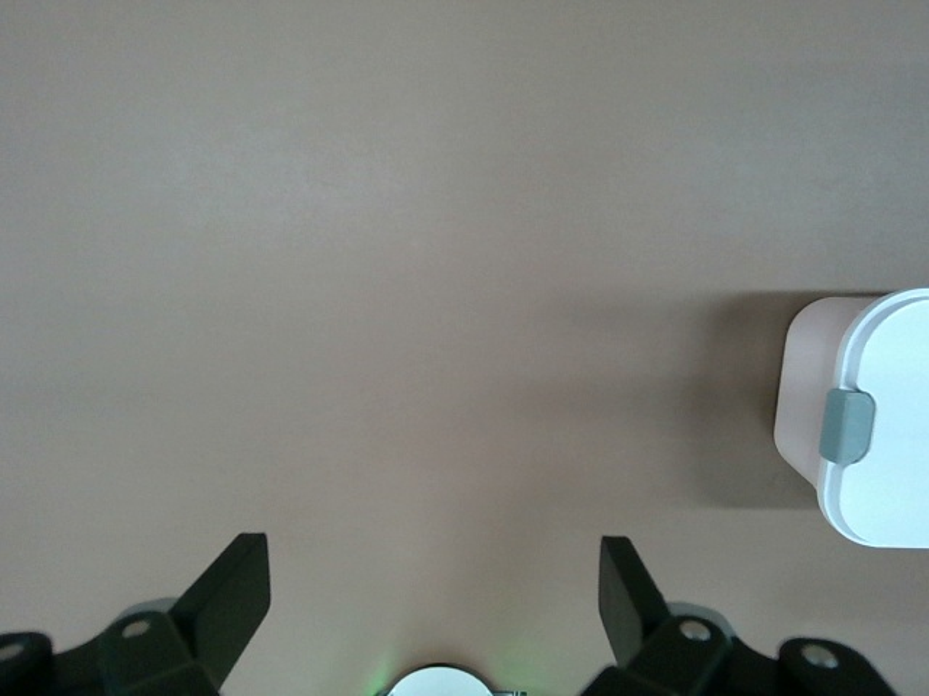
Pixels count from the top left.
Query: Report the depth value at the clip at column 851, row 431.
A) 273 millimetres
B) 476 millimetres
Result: B
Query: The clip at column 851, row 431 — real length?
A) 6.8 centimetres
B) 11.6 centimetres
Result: A
